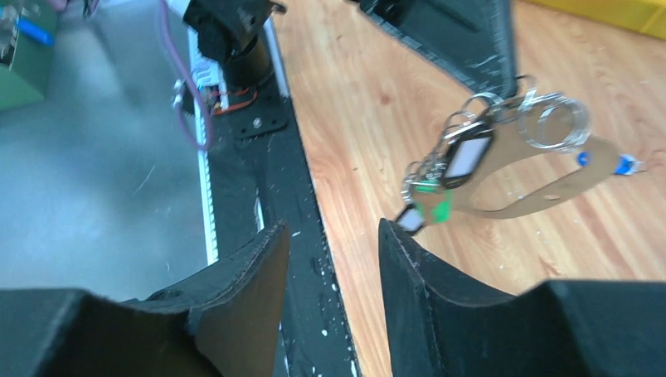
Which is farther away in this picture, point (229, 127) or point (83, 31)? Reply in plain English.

That's point (83, 31).

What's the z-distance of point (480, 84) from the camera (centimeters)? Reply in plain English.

Roughly 16.5 centimeters from the viewpoint.

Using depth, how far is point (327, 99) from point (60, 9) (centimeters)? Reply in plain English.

Looks like 51.8 centimeters.

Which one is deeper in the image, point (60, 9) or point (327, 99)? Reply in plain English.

That's point (60, 9).

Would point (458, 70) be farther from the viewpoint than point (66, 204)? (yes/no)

no

